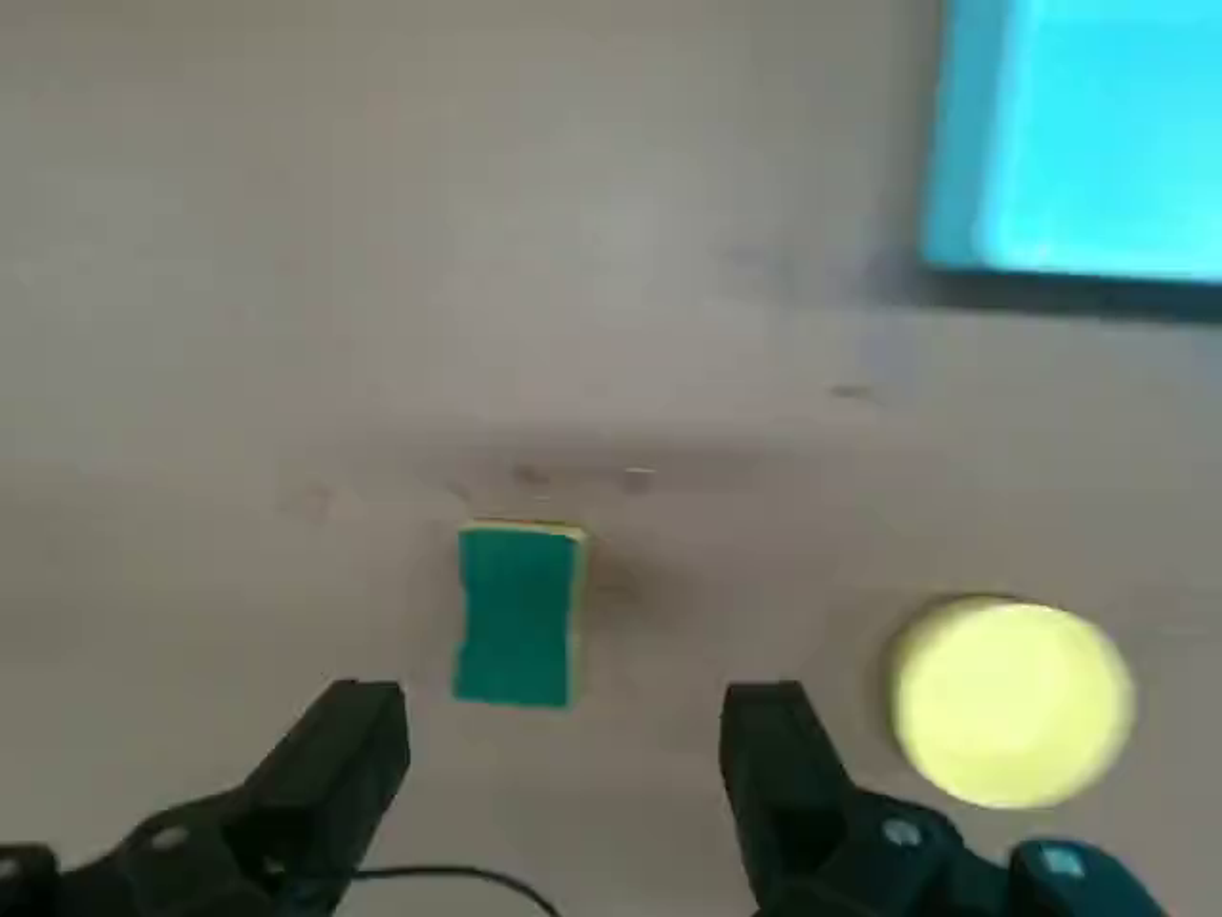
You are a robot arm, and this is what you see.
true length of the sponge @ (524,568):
10.3 cm.
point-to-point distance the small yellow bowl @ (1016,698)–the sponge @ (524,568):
28.4 cm.
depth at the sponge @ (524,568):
41.1 cm.
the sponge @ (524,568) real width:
6.1 cm.
